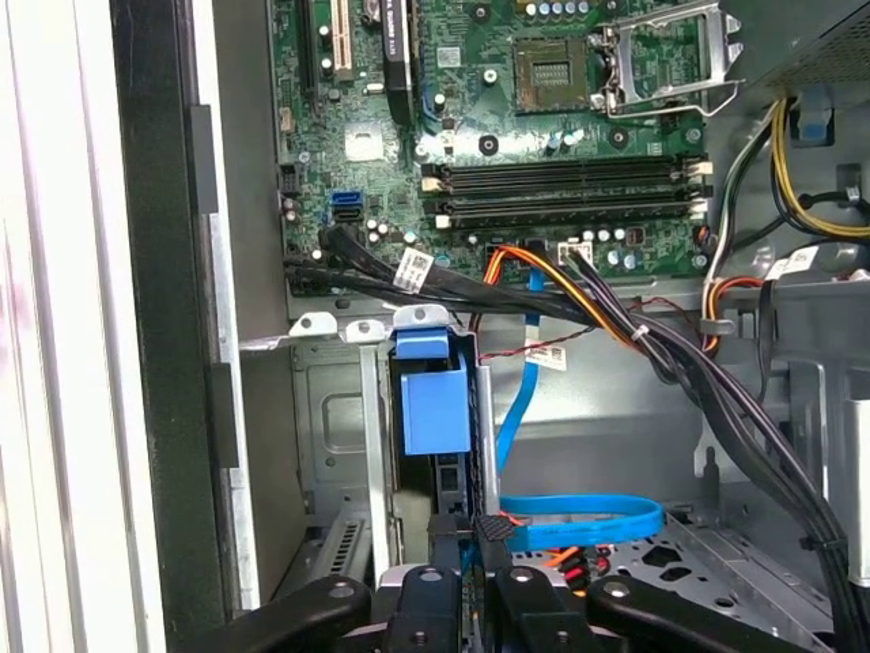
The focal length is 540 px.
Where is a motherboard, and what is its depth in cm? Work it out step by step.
Location: (445, 125)
Opposite edges: (279, 138), (703, 138)
Span in the image = 703 − 279 = 424 px
Real span ≈ 24.1 cm
Distance from the camera = focal length × real span / span in the image = 540 × 24.1 / 424 = 30.7 cm
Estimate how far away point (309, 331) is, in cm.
16.9
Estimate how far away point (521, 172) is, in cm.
30.2
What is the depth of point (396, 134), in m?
0.31
